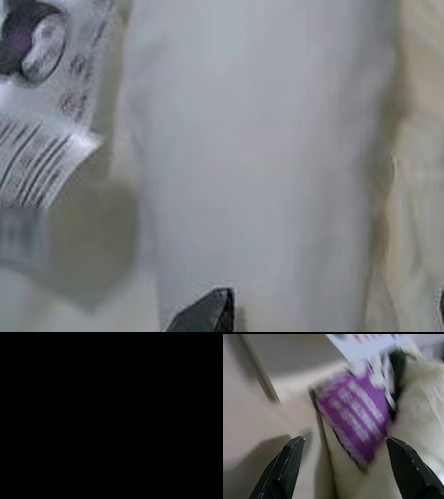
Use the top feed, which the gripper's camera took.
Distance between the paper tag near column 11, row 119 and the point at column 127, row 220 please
Approximately 5.0 cm.
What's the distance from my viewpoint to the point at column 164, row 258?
14.6 cm.
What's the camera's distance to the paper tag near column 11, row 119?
Around 20.8 cm.
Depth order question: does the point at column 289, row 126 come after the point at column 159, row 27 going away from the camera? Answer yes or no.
no
